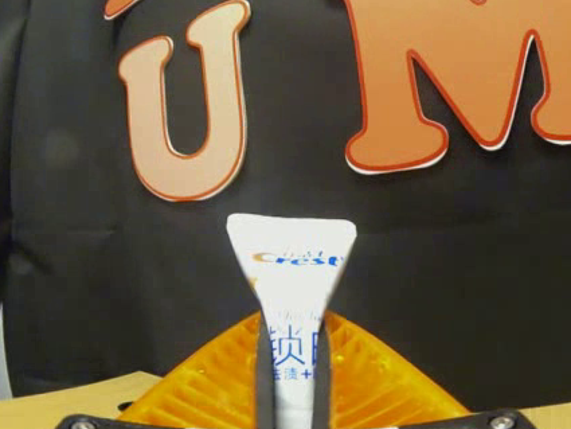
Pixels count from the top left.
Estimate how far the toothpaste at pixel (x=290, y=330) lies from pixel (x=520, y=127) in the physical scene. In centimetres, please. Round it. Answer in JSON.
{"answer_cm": 35}

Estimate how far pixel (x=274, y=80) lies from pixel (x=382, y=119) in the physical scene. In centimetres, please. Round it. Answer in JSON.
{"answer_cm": 16}

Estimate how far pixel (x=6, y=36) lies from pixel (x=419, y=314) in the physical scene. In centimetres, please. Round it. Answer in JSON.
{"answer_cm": 100}

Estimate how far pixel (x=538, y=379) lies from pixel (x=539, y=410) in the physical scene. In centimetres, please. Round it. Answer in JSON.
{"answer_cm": 5}

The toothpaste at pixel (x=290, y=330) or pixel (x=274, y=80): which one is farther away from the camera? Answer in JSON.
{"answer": "pixel (x=274, y=80)"}

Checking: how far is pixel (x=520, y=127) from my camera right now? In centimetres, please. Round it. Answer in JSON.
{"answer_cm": 37}

